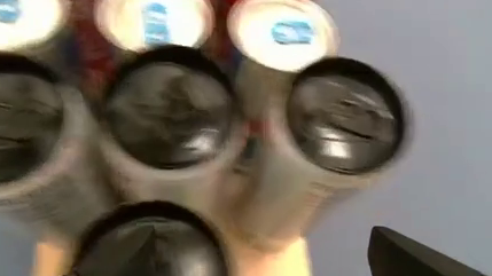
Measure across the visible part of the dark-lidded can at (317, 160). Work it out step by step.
Physical size ≈ 4.6 cm
Endpoints: (270, 113), (347, 190)
Apparent size = √((347 − 270)² + (190 − 113)²) = 109 px
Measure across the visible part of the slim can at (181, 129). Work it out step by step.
Physical size ≈ 5.7 cm
Endpoints: (98, 109), (243, 145)
Apparent size = √((243 − 98)² + (145 − 109)²) = 149 px
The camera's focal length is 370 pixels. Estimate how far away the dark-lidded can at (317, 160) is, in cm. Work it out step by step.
Depth = focal length × physical size ÷ apparent size = 370 × 4.6 ÷ 109 = 15.6 cm
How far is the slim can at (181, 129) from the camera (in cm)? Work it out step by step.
Depth = focal length × physical size ÷ apparent size = 370 × 5.7 ÷ 149 = 14.2 cm
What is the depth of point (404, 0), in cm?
46.9
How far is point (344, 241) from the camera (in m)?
0.344
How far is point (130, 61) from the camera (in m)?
0.147
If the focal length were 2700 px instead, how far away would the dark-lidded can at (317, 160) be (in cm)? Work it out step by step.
Depth = focal length × physical size ÷ apparent size = 2700 × 4.6 ÷ 109 = 113.9 cm
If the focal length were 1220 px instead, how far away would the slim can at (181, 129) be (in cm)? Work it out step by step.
Depth = focal length × physical size ÷ apparent size = 1220 × 5.7 ÷ 149 = 46.7 cm
